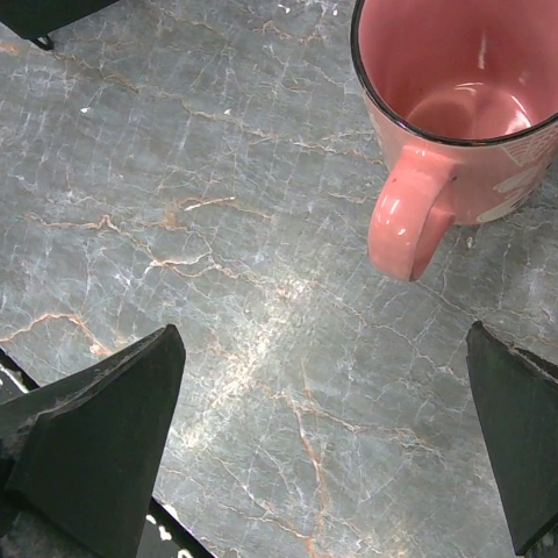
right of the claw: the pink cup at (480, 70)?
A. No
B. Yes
B
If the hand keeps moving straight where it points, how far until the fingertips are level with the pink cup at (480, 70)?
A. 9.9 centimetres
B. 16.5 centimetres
B
